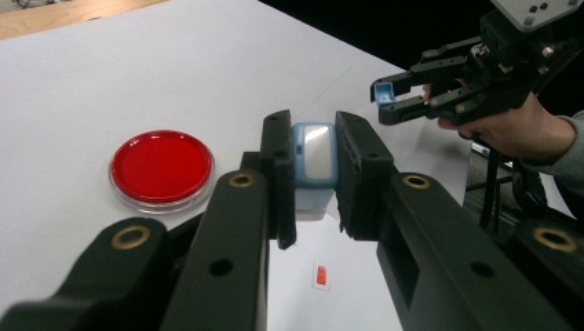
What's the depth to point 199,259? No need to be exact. Relative to the camera, point 199,259 sits at a depth of 2in.
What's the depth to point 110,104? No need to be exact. Relative to the camera, point 110,104 sits at a depth of 11in.
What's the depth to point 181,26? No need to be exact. Relative to the camera, point 181,26 sits at a depth of 16in.
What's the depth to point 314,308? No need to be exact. Relative to the camera, point 314,308 sits at a depth of 8in.
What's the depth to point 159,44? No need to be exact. Relative to the camera, point 159,44 sits at a depth of 15in.
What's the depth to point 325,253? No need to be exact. Relative to the camera, point 325,253 sits at a depth of 9in.
